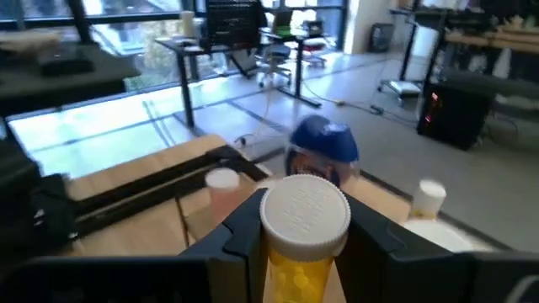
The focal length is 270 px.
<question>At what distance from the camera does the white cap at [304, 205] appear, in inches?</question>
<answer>The white cap at [304, 205] sits about 3.2 inches away.</answer>
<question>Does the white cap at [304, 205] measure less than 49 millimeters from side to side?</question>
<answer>yes</answer>
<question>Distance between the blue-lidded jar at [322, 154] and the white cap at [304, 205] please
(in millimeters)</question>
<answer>162 millimeters or so.</answer>
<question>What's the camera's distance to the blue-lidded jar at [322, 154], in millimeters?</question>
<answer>Roughly 239 millimeters.</answer>
